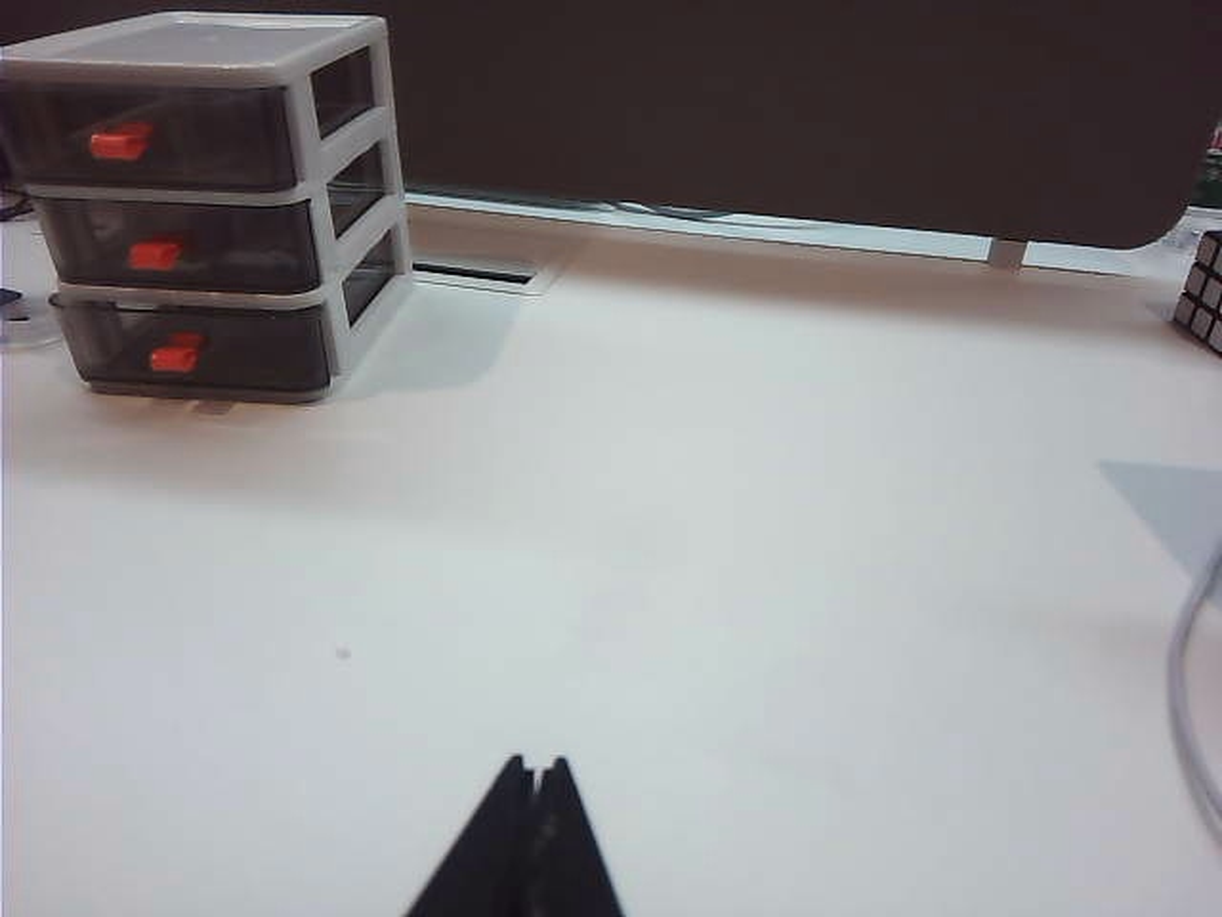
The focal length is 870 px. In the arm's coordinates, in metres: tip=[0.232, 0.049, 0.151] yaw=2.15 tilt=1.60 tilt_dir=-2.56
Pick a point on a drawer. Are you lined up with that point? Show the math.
Drawer: at (107, 243)
Where the gripper would land if lowered vertically: below the image
Gap right in the image ~ -0.236 m
Gap up in the image ~ 0.334 m
Image right, in the arm's axes = (cos(yaw), sin(yaw)) = (cos(2.15), sin(2.15)) = (-0.547, 0.837)
Image up, in the arm's axes = (-sin(yaw), cos(yaw)) = (-0.837, -0.547)
Move = gap right * image right + gap up * image up = -0.236 * (-0.547, 0.837) + 0.334 * (-0.837, -0.547) = (-0.150, -0.380) m
New position = tip + move = (0.232, 0.049) + (-0.150, -0.380) = (0.082, -0.331) m
Distance to move = sqrt((-0.150)**2 + (-0.380)**2) = 0.409 m
Lined up (within 0.02 m)? 0.409 >= 0.02, so no
